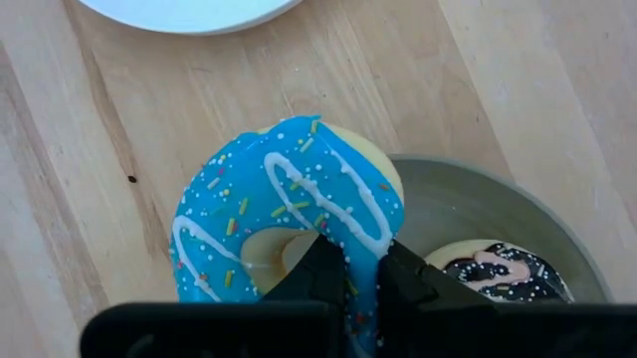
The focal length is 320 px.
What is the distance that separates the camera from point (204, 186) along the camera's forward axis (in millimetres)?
92

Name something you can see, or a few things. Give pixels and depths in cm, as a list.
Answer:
- brown drizzled donut (498,270): 13.8 cm
- blue sprinkled donut (290,224): 8.6 cm

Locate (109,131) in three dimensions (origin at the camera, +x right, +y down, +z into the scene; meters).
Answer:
(-0.121, -0.028, 0.182)

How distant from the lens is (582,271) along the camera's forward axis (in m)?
0.140

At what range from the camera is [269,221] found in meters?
0.087

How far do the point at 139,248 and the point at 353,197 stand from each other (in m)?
0.155

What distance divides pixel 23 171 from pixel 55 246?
4.8cm

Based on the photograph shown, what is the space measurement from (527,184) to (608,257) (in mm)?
55

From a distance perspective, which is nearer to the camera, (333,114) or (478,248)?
(478,248)

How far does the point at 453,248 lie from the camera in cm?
15.6

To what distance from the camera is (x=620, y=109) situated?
0.163 metres

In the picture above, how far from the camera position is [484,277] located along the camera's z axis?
138mm

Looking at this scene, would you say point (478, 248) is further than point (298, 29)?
No

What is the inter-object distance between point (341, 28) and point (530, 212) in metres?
0.132

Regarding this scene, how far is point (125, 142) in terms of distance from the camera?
0.596ft

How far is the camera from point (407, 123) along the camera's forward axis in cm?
17.1

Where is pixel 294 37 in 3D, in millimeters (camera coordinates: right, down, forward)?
(-15, -78, 174)
